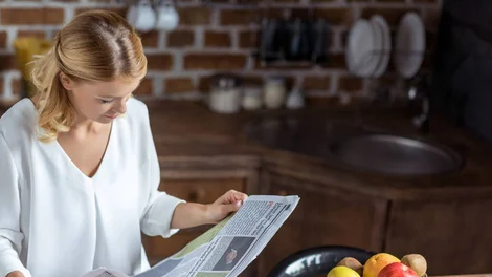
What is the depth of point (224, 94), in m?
4.731
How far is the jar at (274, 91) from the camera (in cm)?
486.4
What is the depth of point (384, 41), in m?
4.882
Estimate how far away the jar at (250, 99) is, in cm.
482.7
